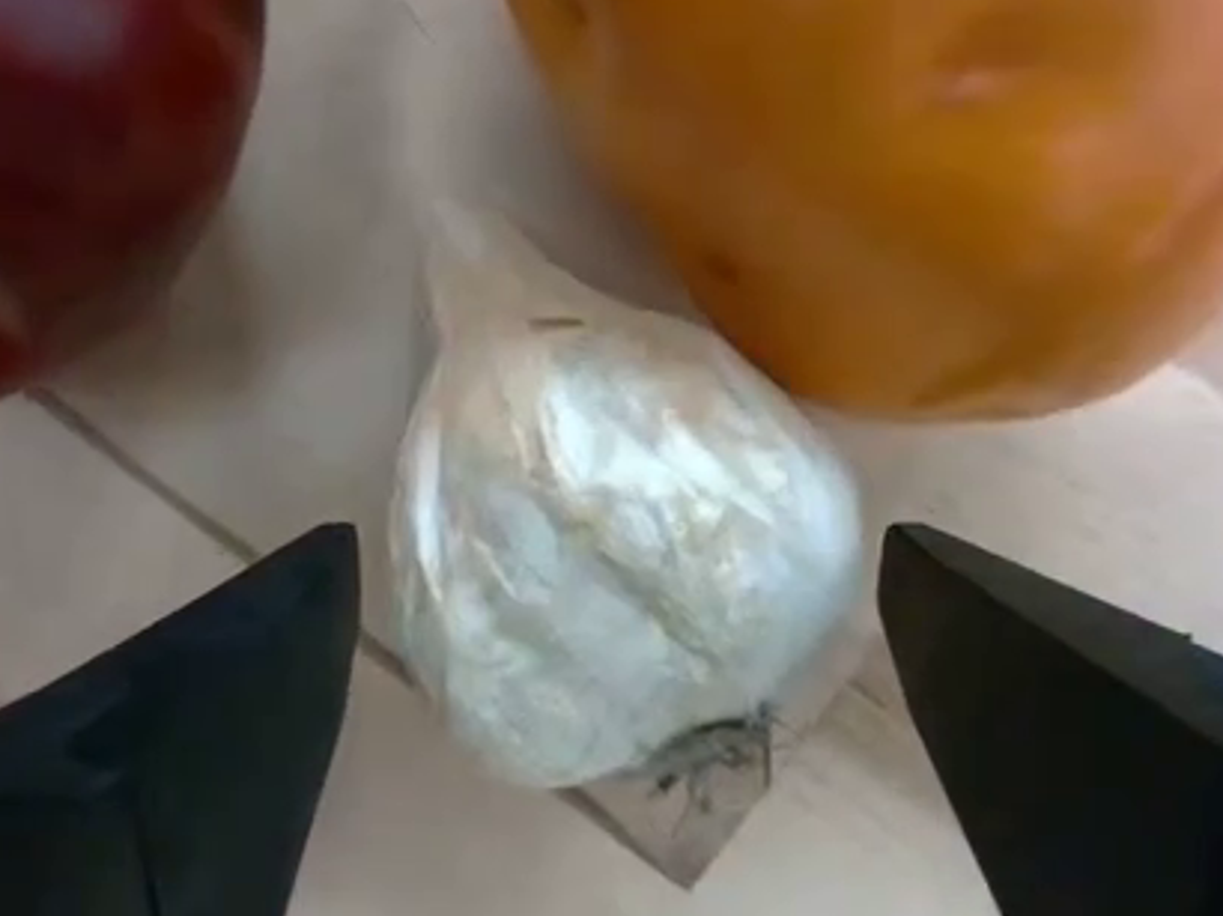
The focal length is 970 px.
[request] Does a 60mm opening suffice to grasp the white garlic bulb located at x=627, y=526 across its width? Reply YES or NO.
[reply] YES
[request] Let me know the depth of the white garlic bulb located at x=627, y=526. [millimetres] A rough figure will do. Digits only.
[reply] 77
